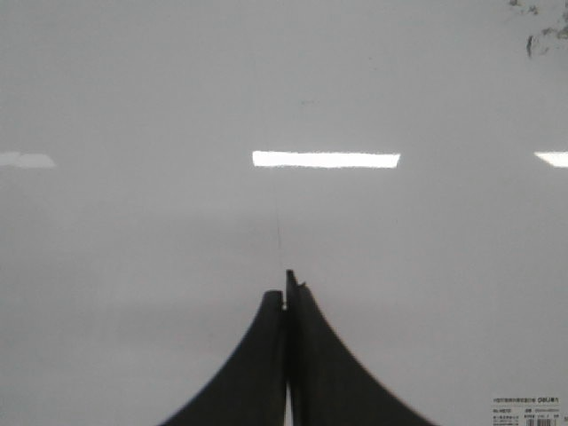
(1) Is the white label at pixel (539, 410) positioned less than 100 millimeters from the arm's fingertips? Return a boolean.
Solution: False
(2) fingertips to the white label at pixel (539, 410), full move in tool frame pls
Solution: Right 180 millimeters / down 179 millimeters / forward 146 millimeters
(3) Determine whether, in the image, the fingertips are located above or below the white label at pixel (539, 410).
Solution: Above
